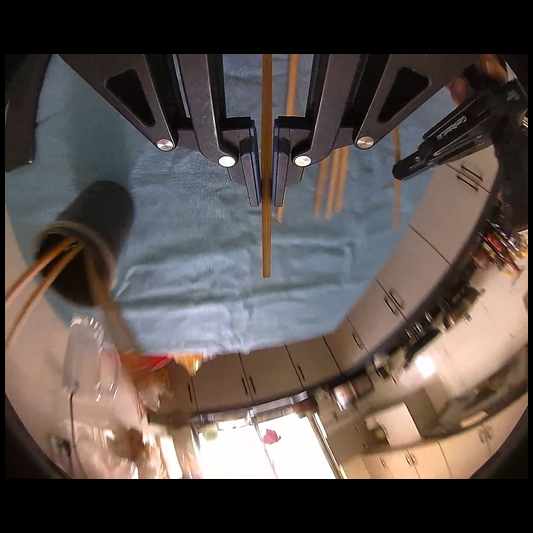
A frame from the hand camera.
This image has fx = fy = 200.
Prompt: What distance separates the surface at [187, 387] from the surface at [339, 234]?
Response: About 129.8 cm

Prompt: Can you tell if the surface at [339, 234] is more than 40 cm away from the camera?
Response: Nope

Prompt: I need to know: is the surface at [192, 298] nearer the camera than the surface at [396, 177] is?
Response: Nope

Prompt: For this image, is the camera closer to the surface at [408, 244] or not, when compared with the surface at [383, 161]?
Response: Nope

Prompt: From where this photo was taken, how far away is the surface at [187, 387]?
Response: About 99.3 cm

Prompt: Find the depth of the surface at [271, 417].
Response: About 139.8 cm

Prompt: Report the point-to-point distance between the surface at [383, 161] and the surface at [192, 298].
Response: About 34.7 cm

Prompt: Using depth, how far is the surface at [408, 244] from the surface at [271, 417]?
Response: About 180.1 cm

